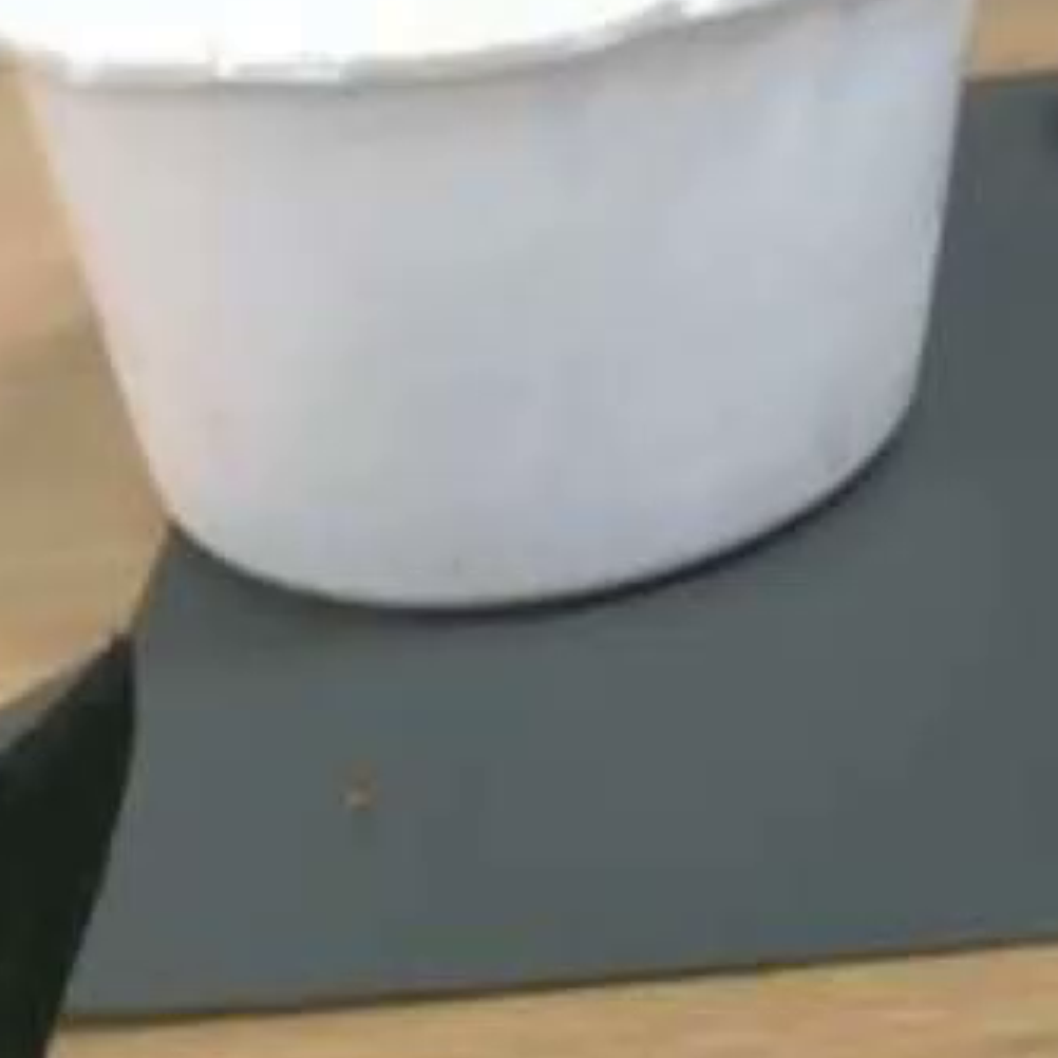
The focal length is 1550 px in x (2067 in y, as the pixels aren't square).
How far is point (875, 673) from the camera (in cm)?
27.8
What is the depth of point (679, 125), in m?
0.26
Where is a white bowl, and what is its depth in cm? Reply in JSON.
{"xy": [505, 153], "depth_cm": 25.3}
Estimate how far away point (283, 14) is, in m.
0.42
